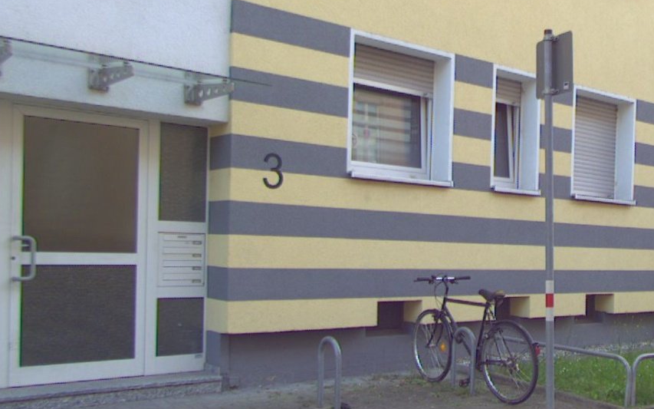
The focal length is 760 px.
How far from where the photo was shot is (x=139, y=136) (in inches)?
271

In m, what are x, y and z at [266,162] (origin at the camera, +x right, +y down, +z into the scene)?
(-0.51, -0.35, 6.95)

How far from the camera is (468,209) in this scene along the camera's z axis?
818cm

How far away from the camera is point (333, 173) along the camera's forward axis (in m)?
7.30

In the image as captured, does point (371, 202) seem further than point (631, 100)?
No

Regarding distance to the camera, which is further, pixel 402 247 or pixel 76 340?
pixel 402 247

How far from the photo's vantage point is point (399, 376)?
7364 mm

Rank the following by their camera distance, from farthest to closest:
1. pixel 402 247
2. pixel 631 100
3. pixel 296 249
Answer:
pixel 631 100 → pixel 402 247 → pixel 296 249

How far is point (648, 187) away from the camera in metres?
9.81

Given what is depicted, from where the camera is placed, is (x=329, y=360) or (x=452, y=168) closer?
(x=329, y=360)

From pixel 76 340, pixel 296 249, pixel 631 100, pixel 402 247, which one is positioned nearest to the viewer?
pixel 76 340

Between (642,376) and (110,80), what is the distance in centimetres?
516

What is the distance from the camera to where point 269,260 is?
696 cm

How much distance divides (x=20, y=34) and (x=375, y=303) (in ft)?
12.0

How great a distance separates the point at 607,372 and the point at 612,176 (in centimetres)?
361

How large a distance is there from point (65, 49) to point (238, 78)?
1361mm

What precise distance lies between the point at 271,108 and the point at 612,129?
5.16 m

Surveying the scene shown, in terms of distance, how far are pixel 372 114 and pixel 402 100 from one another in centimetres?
46

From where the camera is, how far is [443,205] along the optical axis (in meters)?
8.02

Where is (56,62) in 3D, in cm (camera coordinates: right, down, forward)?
(-196, -100, 621)

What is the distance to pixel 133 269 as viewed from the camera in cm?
681

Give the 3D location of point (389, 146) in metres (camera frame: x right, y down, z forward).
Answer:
(0.68, -0.60, 8.24)

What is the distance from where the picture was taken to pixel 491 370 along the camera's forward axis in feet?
21.9
